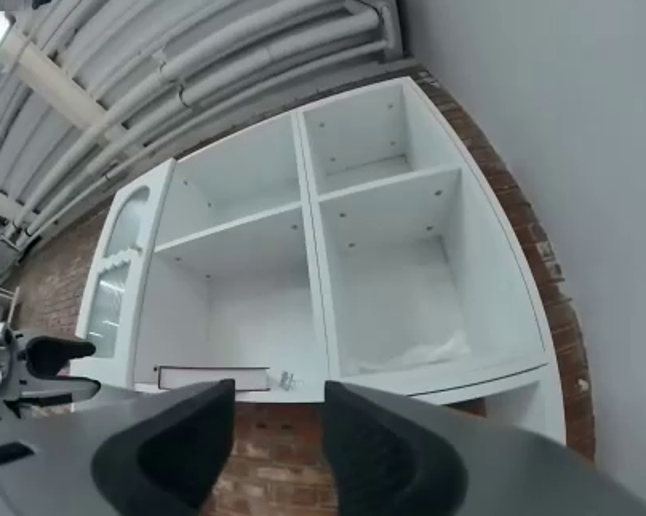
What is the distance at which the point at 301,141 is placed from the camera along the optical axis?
1.676 feet

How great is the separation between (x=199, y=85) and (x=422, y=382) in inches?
54.40

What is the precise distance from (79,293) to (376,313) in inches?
67.74

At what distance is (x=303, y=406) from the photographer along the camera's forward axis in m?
0.563

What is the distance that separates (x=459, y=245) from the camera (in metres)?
0.476

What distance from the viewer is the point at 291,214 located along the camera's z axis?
1.486 ft

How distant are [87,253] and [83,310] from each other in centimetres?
122.7

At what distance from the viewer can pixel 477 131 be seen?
0.778 meters

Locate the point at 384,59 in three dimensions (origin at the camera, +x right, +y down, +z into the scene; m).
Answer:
(0.369, -1.059, 1.110)

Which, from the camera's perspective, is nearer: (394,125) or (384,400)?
(384,400)

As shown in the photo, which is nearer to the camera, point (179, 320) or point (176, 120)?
point (179, 320)

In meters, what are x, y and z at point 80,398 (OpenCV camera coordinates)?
(-0.275, 0.168, 0.171)

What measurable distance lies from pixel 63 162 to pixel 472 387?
7.286ft

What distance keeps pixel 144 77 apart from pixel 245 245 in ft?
5.105

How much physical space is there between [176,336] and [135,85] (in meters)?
1.681

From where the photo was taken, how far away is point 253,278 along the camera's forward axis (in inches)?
26.60

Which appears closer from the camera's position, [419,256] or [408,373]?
[408,373]

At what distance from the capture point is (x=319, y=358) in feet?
1.042

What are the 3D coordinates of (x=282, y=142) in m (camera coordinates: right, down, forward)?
(-0.107, -0.328, 0.644)

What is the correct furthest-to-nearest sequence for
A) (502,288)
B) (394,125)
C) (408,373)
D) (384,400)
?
(394,125) → (502,288) → (408,373) → (384,400)

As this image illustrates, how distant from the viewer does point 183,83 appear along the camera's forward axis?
0.971m

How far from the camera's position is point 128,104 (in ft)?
2.917

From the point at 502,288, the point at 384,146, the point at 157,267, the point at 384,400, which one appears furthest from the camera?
the point at 384,146
